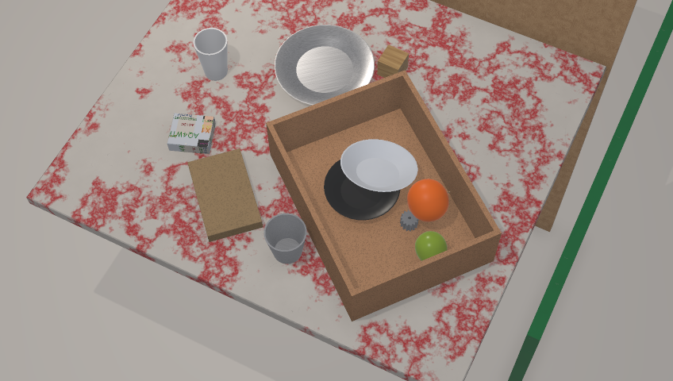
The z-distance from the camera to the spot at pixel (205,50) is 2.16 m.
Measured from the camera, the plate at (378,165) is 2.03 m away.
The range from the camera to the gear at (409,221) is 1.98 m.
